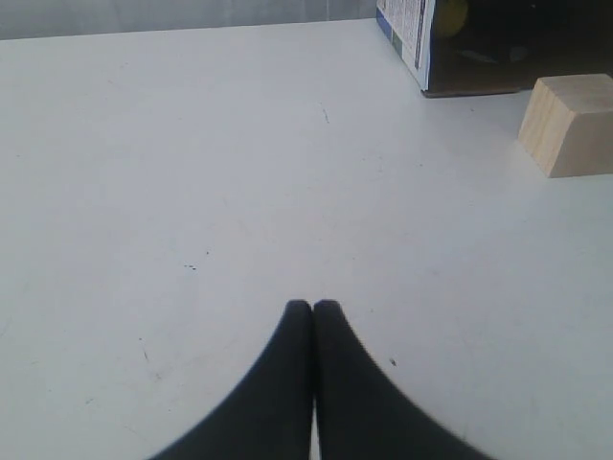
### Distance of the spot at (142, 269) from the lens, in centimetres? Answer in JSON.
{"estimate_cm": 34.8}

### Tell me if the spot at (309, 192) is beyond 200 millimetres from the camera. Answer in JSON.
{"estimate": true}

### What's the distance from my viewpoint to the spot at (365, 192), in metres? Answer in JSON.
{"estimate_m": 0.420}

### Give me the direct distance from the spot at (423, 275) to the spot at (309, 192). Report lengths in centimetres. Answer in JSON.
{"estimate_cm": 13.0}

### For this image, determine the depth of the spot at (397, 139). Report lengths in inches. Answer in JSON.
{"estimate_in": 19.2}

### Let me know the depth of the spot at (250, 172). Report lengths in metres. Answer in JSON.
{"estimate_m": 0.442}

